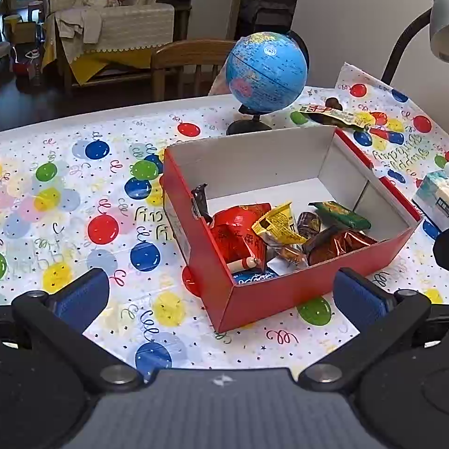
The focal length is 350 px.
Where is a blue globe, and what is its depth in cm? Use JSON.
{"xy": [265, 73], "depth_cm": 52.4}
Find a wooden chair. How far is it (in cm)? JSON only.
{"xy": [189, 63], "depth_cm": 99.0}
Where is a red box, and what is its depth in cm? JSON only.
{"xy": [312, 291], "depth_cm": 39.0}
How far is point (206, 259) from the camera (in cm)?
36.2
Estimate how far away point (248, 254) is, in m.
0.386
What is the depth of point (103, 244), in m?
0.443
